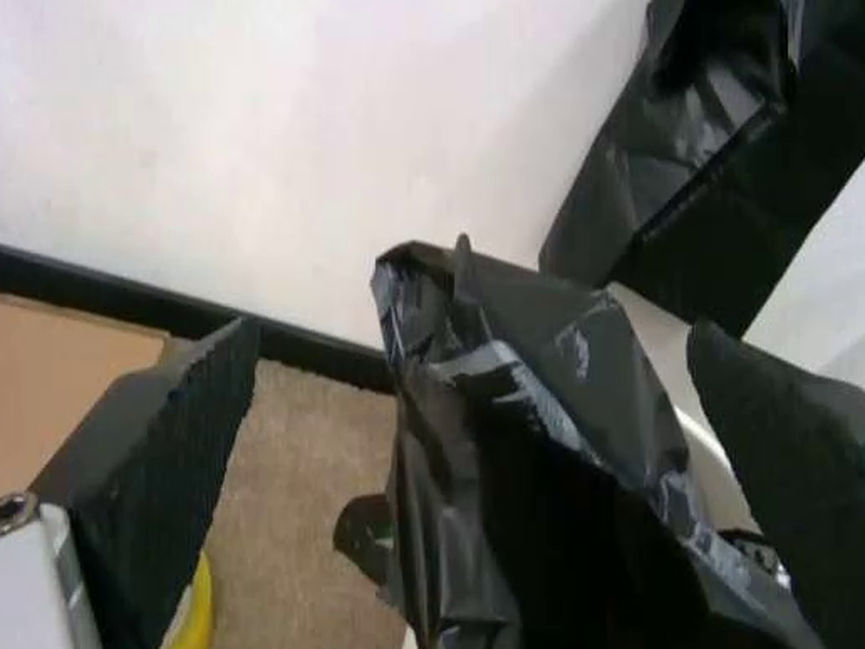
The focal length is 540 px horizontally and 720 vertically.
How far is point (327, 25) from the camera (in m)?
0.49
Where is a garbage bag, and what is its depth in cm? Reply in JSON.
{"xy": [792, 44], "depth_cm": 37.2}
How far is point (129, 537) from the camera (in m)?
0.08
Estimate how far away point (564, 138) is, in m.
0.54
